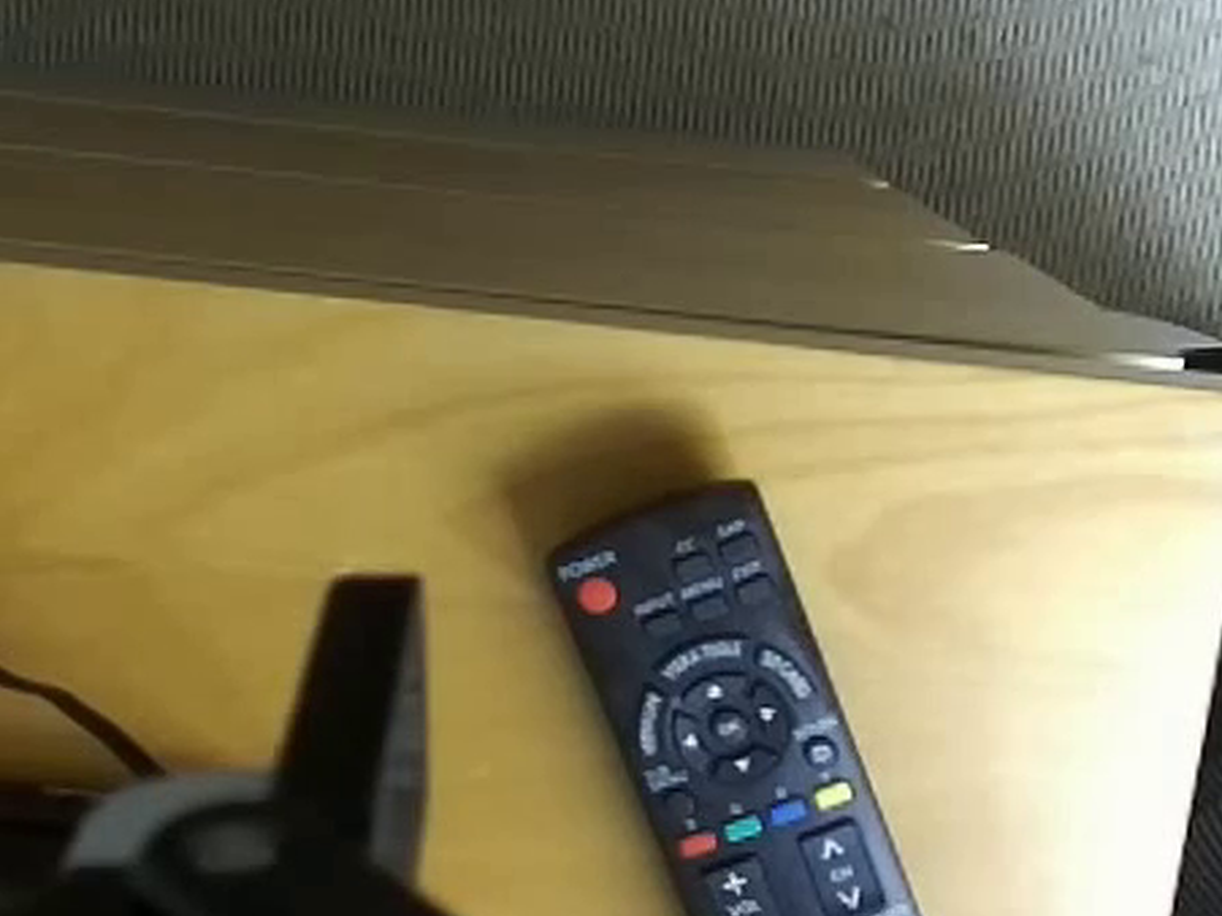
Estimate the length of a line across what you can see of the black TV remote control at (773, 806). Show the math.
Actual span: about 4.7 cm
Edges: (665, 849), (862, 772)
Span in the image = sqrt((862 - 665)^2 + (849 - 772)^2) = 212 px
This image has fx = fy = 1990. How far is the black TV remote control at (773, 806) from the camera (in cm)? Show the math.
Depth = focal length * actual span / span in the image = 1990 * 4.7 / 212 = 44.1 cm
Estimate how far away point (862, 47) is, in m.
1.157
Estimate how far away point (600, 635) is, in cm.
43.9
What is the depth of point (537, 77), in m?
1.160
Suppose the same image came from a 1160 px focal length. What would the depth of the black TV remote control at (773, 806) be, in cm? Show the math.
Depth = focal length * actual span / span in the image = 1160 * 4.7 / 212 = 25.7 cm
